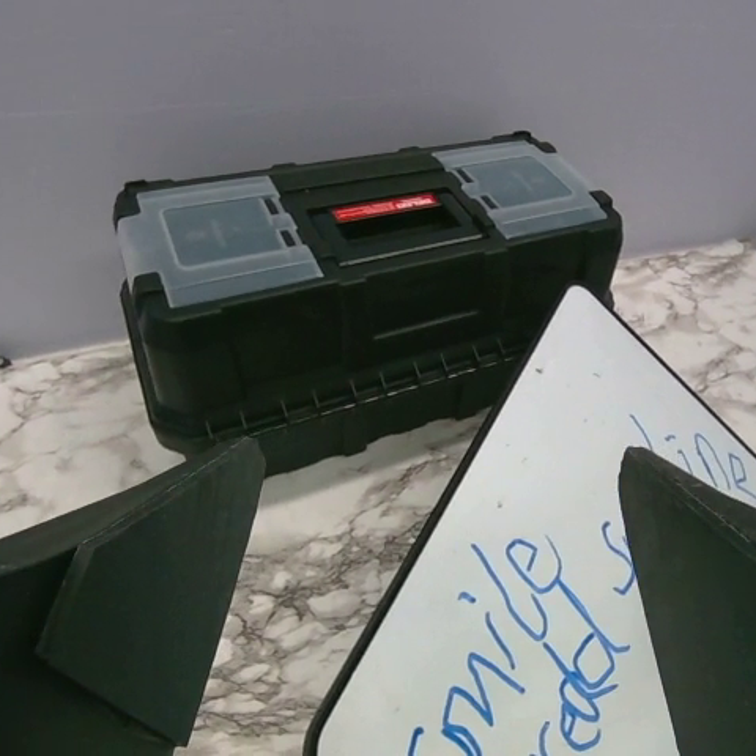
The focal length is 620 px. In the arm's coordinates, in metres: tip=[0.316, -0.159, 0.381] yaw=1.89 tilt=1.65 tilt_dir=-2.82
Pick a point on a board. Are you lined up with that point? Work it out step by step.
Board: pixel (506, 644)
Going straight down, the gripper lands at: (395, 721)
Error right in the picture ≈ 0.060 m
Error up in the picture ≈ 0.047 m
Picture right, in the arm's axes = (cos(yaw), sin(yaw)) = (cos(1.89), sin(1.89)) = (-0.314, 0.949)
Picture up, in the arm's axes = (-sin(yaw), cos(yaw)) = (-0.949, -0.314)
Move = error right × picture right + error up × picture up = 0.060 × (-0.314, 0.949) + 0.047 × (-0.949, -0.314) = (-0.063, 0.042) m
Goal = tip + move = (0.316, -0.159) + (-0.063, 0.042) = (0.253, -0.117) m
Length of the move = √((-0.063)² + 0.042²) = 0.076 m
Lined up (within 0.02 m)? 0.076 ≥ 0.02, so no
